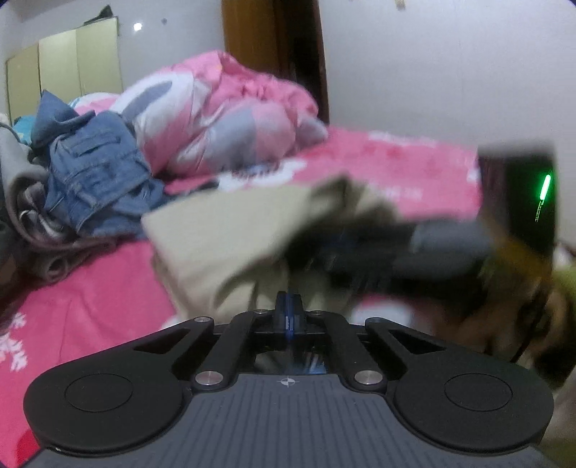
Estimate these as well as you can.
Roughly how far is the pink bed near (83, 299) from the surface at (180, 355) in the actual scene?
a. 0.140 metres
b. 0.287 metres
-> b
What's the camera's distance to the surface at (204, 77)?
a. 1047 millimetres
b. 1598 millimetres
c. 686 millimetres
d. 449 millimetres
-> c
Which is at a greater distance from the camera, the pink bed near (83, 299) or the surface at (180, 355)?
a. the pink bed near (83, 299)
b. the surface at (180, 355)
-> a
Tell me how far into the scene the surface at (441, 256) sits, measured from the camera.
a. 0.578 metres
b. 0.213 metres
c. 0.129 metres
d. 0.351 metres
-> c
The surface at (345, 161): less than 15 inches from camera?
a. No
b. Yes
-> a
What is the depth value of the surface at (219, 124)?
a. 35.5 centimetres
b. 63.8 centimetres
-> b
